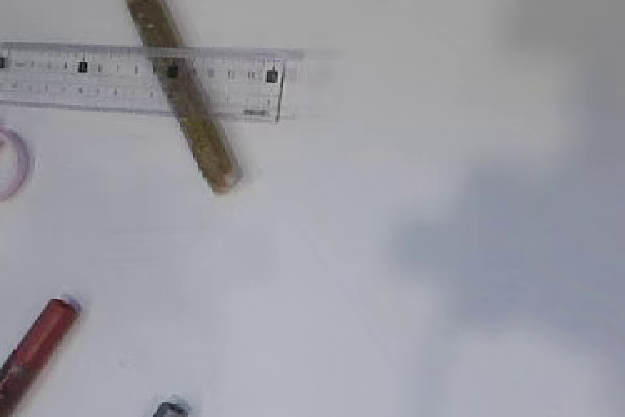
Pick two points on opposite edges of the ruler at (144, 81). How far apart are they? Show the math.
True span ≈ 2.9 cm
Endpoints: (144, 112), (146, 47)
Span in the image = √((146 - 144)² + (112 - 47)²) = 65 px
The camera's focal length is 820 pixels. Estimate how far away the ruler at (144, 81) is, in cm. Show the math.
Depth = focal length × true span / span in the image = 820 × 2.9 / 65 = 36.6 cm
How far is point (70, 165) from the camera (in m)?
0.385
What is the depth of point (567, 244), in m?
0.328
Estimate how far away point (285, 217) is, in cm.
35.8
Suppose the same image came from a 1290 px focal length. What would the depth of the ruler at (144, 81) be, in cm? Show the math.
Depth = focal length × true span / span in the image = 1290 × 2.9 / 65 = 57.6 cm
